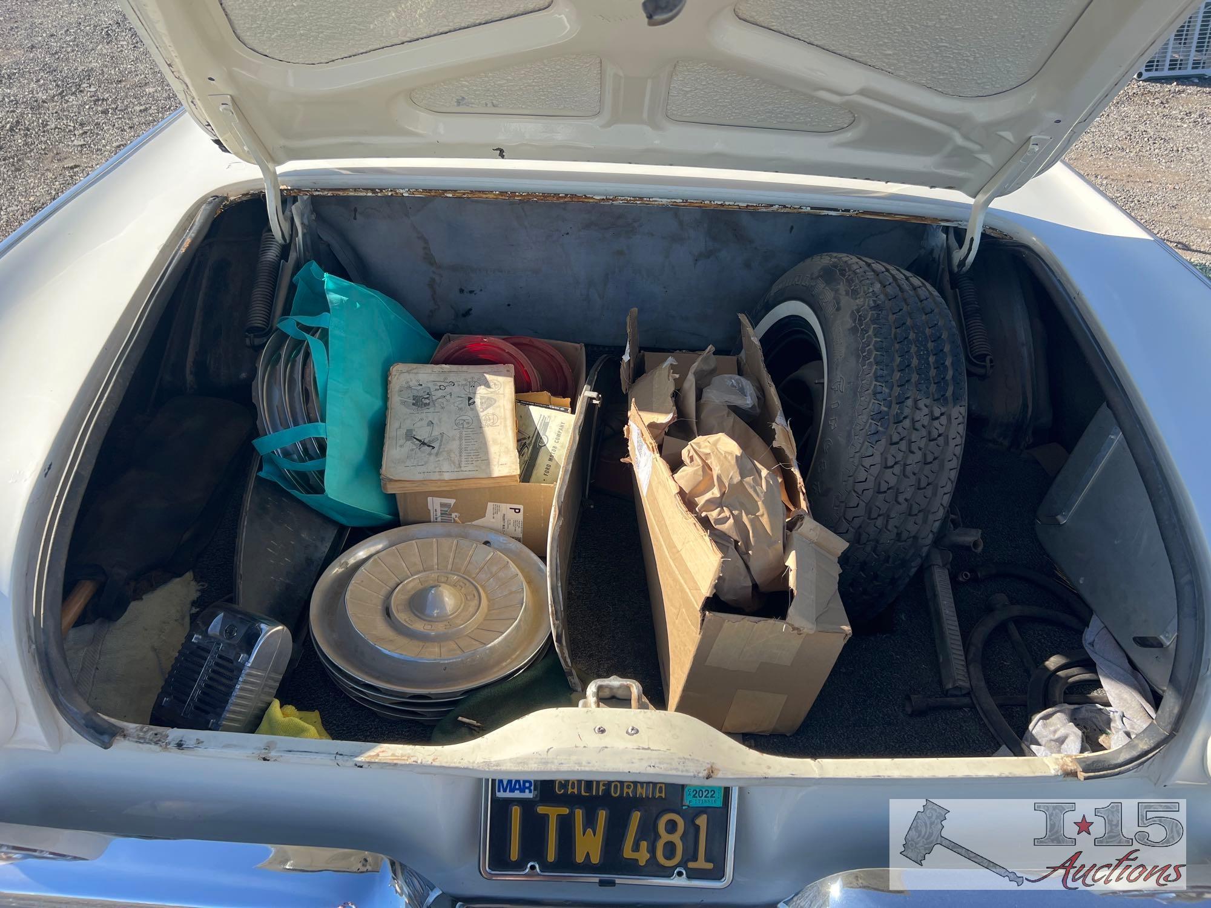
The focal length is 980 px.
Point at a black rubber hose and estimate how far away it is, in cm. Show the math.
Position in the image: (977, 667)
Edge pixels: (988, 729), (1018, 605)
Size in the image = sqrt((1018 - 988)^2 + (729 - 605)^2) = 128 px
Physical size: about 22.0 cm
Distance = focal length * physical size / size in the image = 980 * 22.0 / 128 = 168.4 cm
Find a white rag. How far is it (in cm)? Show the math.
Position in the image: (1093, 715)
Edge pixels: (1047, 755), (1130, 662)
Size in the image = sqrt((1130 - 1047)^2 + (755 - 662)^2) = 125 px
Physical size: about 18.5 cm
Distance = focal length * physical size / size in the image = 980 * 18.5 / 125 = 145.0 cm
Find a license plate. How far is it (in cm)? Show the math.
Position in the image: (608, 832)
Edge pixels: (484, 827), (731, 834)
Size in the image = sqrt((731 - 484)^2 + (834 - 827)^2) = 247 px
Physical size: about 28.8 cm
Distance = focal length * physical size / size in the image = 980 * 28.8 / 247 = 114.3 cm
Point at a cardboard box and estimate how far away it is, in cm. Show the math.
Position in the image: (689, 574)
Edge pixels: (631, 319), (769, 730)
Size in the image = sqrt((769 - 631)^2 + (730 - 319)^2) = 434 px
Physical size: about 63.2 cm
Distance = focal length * physical size / size in the image = 980 * 63.2 / 434 = 142.7 cm
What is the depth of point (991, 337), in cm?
195.5
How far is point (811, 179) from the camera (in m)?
1.66
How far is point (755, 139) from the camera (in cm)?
156.3
